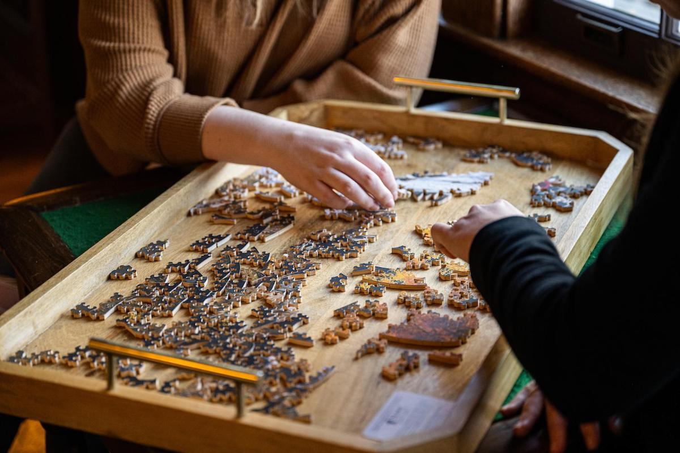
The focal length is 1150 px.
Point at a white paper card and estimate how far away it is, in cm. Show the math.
Location: (408, 415)
Opposite edges: (364, 429), (455, 404)
Apparent span = sqrt((455 - 364)^2 + (429 - 404)^2) = 94 px
Actual span ≈ 8.0 cm
Depth = focal length * actual span / apparent span = 1150 * 8.0 / 94 = 97.9 cm
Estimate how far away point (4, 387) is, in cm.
102.4
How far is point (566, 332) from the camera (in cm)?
91.1
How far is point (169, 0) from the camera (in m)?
1.423
